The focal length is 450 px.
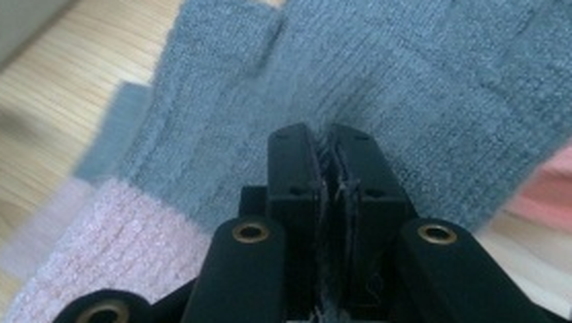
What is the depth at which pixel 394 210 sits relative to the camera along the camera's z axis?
0.08 m

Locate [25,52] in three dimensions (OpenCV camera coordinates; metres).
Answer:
(-0.168, -0.070, 0.280)

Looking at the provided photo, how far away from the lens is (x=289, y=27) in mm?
125

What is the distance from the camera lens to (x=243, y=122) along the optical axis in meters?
0.12

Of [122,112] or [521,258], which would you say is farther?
[122,112]

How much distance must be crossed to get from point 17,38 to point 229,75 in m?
0.21

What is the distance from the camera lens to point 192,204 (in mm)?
129

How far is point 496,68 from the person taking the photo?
103 mm

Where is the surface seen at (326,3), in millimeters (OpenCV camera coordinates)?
(11, -44, 122)

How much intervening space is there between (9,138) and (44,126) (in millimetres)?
20

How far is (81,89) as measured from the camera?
26.3cm

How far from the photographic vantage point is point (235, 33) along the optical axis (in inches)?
4.90

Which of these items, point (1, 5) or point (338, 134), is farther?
point (1, 5)

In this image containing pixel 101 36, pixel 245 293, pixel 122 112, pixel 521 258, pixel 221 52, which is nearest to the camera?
pixel 245 293

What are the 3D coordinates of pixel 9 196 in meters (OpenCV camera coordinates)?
(-0.147, 0.019, 0.233)

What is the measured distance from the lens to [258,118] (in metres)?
0.12

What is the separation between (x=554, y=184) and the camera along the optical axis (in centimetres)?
19.3

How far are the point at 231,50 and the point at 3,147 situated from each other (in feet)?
0.62

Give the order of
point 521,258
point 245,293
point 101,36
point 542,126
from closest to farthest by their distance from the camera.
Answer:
point 245,293 < point 542,126 < point 521,258 < point 101,36

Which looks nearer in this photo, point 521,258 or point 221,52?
point 221,52

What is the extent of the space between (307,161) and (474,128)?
0.136ft

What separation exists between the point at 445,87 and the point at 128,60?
21.7cm
